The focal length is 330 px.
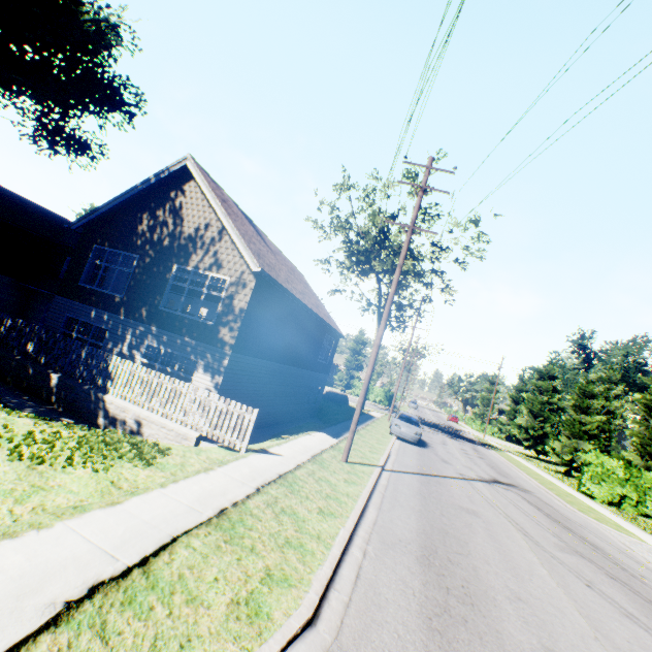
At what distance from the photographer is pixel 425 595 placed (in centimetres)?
538

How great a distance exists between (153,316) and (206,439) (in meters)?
5.77

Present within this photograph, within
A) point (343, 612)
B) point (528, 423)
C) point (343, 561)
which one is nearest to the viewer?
point (343, 612)

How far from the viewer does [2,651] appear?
2648 mm

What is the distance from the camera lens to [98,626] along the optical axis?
3088 millimetres

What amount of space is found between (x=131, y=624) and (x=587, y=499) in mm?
25745

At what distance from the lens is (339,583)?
503 centimetres

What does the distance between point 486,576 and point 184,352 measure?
11.9 meters

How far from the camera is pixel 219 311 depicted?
526 inches

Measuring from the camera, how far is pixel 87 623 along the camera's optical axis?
3.08 m

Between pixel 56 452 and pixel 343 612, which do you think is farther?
pixel 56 452

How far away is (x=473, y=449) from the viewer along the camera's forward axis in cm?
2942

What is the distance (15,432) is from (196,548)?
463cm

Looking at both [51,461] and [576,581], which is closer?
[51,461]

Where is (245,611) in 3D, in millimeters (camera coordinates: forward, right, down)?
(3796, -933, 3270)

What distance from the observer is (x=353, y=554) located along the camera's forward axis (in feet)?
19.6

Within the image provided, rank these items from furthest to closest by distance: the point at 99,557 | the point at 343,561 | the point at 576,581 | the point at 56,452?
1. the point at 576,581
2. the point at 56,452
3. the point at 343,561
4. the point at 99,557

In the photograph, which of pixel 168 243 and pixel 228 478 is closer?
pixel 228 478

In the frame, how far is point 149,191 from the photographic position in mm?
15700

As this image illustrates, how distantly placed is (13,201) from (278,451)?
87.1ft

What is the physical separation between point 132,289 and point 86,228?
478 cm

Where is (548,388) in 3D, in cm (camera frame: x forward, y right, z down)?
(4051, 2715, 761)

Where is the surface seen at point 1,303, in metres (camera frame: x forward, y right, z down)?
(22.03, -21.77, -1.50)
